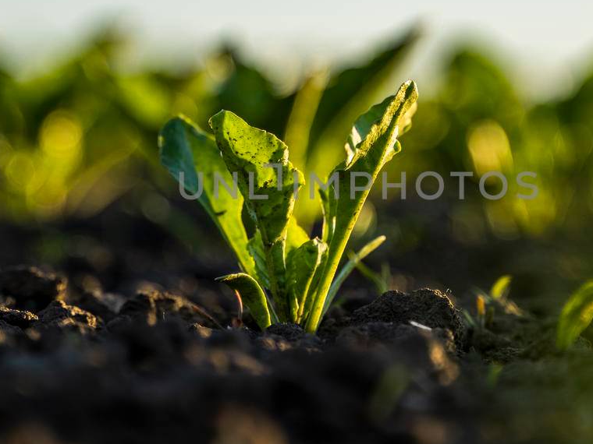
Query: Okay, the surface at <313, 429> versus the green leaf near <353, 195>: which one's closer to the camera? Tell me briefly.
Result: It looks like the surface at <313, 429> is nearer.
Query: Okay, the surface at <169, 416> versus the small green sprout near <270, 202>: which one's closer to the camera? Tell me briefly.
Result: It looks like the surface at <169, 416> is nearer.
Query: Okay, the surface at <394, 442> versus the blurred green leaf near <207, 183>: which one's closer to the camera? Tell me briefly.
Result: It looks like the surface at <394, 442> is nearer.
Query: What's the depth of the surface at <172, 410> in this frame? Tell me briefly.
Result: Around 31.9 cm.
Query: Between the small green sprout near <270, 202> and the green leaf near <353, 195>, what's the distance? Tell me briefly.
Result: Close to 2.9 cm.
